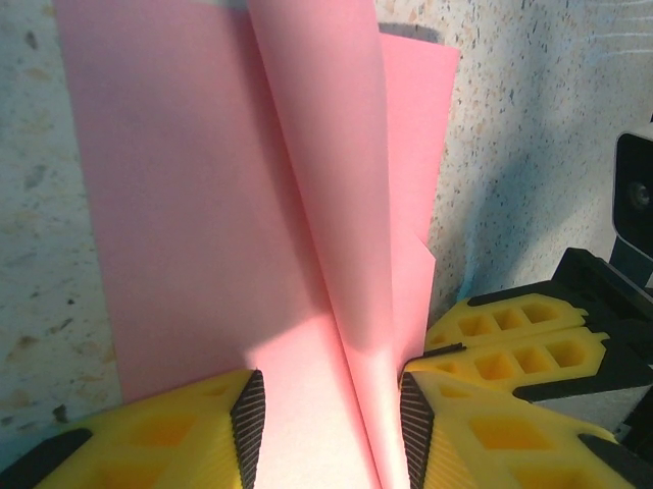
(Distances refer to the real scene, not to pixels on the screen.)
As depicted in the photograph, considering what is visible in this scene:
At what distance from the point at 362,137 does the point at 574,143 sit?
0.222m

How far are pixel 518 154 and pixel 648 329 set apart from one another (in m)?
0.087

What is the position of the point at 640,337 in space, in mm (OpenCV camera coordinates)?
(99, 30, 124)

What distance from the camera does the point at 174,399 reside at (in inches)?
2.88

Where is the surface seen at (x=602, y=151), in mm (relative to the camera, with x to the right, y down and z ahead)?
(209, -70, 298)

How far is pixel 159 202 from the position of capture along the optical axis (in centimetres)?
6.7

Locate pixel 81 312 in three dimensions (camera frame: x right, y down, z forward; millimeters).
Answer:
(-39, 11, 63)

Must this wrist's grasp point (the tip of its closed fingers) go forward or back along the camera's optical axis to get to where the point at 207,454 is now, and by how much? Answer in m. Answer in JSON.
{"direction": "back", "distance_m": 0.036}

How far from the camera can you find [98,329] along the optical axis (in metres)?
0.066

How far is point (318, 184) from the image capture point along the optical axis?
80 mm

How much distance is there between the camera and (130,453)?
2.25 inches

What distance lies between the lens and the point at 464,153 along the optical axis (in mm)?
141

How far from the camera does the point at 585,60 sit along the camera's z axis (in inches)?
8.37

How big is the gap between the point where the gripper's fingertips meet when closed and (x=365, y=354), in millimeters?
17

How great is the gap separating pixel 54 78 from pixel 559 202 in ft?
0.884

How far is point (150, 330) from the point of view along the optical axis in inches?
2.85

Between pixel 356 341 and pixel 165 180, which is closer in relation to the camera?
pixel 165 180

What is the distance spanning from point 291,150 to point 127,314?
0.043 m

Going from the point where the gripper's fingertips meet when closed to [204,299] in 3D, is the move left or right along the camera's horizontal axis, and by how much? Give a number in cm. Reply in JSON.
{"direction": "left", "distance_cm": 2.6}

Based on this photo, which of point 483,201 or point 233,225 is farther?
point 483,201

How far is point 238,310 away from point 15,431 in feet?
0.135

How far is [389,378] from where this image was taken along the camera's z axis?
11.5 centimetres

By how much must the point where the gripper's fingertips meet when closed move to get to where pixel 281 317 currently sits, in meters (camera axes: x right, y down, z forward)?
(-0.012, -0.016, 0.003)

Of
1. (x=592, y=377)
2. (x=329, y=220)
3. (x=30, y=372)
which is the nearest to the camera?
(x=30, y=372)

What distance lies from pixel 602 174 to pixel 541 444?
1.098ft

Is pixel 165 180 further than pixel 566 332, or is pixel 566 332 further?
pixel 566 332

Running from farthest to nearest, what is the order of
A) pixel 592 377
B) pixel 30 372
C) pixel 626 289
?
pixel 626 289 → pixel 592 377 → pixel 30 372
